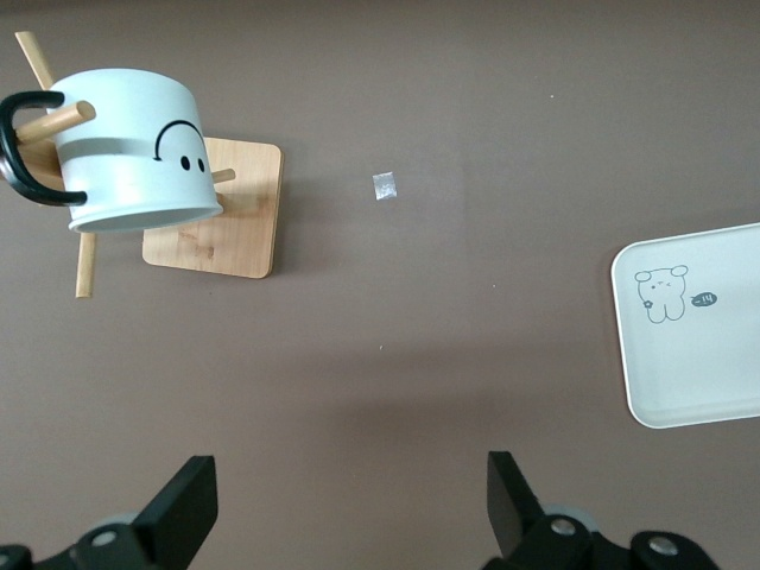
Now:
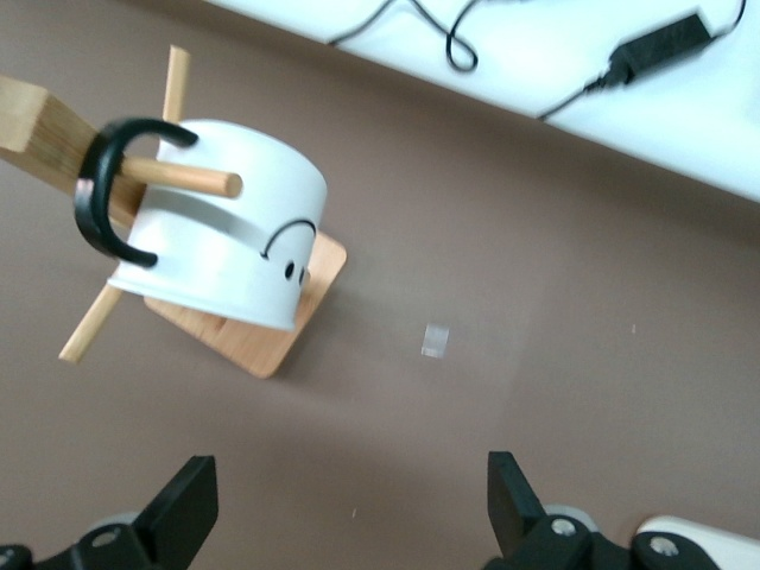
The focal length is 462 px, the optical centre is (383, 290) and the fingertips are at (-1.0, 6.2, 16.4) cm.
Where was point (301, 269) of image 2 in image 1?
[197, 159]
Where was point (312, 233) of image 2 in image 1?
[193, 129]
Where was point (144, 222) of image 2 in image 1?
[67, 175]
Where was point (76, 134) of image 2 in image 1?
out of view
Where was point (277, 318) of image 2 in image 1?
[195, 201]
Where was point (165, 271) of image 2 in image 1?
[96, 198]
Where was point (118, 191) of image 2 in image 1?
[31, 160]
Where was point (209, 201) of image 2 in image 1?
[93, 135]
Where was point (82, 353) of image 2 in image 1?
[90, 288]
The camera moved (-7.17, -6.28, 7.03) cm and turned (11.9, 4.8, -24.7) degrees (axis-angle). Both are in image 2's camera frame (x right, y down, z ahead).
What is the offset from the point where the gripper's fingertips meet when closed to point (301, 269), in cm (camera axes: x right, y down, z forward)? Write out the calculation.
Same point in image 1: (197, 159)
Lens distortion: small
Without the rotation = (197, 159) rotated by (-11.9, -4.8, 24.7) degrees = (214, 182)
Shift in x = 214 − 301 = -87 px
Pixels from centre = 214 − 383 = -169 px
Depth = (focal length × move right − pixels from centre × move ahead) / shift = (462 × (-7.17) − (-169) × 7.03) / (-87) = (-3312.54 − (-1188.07)) / (-87) = -2124.47 / (-87) = 24.4 cm
Right of the camera = (x − centre x) × depth / focal length = (301 − 383) × 24.4 / 462 = -4.3 cm
Down from the camera = (y − centre y) × depth / focal length = (269 − 290) × 24.4 / 462 = -1.1 cm
Offset = (right, down, depth) − fingertips = (-4.3, -1.1, 24.4) − (-1.0, 6.2, 16.4) = (-3.3, -7.3, 8.0) cm
Between the fingers? no
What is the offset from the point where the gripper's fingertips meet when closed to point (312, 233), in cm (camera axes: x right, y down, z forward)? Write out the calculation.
Same point in image 1: (193, 129)
Lens distortion: small
Without the rotation = (193, 129) rotated by (-11.9, -4.8, 24.7) degrees = (225, 156)
Shift in x = 225 − 312 = -87 px
Pixels from centre = 225 − 383 = -158 px
Depth = (focal length × move right − pixels from centre × move ahead) / shift = (462 × (-7.17) − (-158) × 7.03) / (-87) = (-3312.54 − (-1110.74)) / (-87) = -2201.8 / (-87) = 25.3 cm
Right of the camera = (x − centre x) × depth / focal length = (312 − 383) × 25.3 / 462 = -3.9 cm
Down from the camera = (y − centre y) × depth / focal length = (233 − 290) × 25.3 / 462 = -3.1 cm
Offset = (right, down, depth) − fingertips = (-3.9, -3.1, 25.3) − (-1.0, 6.2, 16.4) = (-2.9, -9.3, 8.9) cm
Between the fingers? no
